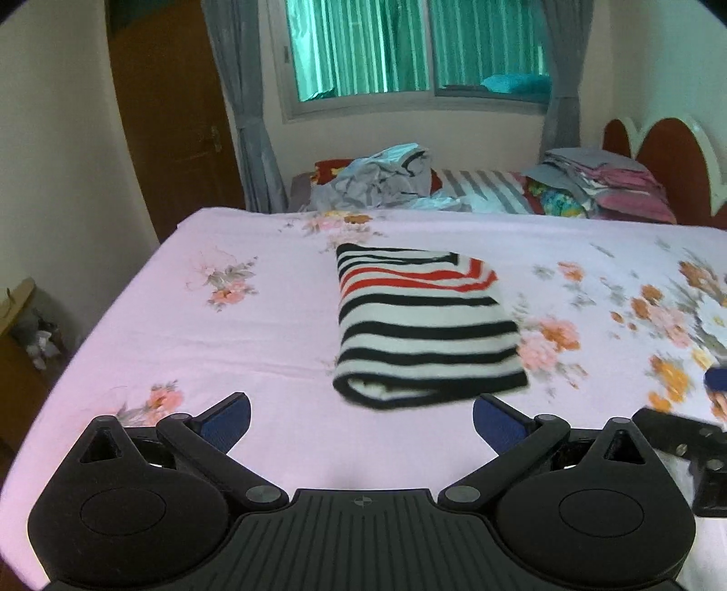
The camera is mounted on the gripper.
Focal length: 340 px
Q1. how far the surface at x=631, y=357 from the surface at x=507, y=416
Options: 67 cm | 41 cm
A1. 41 cm

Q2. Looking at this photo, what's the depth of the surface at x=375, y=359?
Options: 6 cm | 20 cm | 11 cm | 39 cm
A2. 39 cm

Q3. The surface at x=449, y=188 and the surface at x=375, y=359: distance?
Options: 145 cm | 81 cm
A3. 145 cm

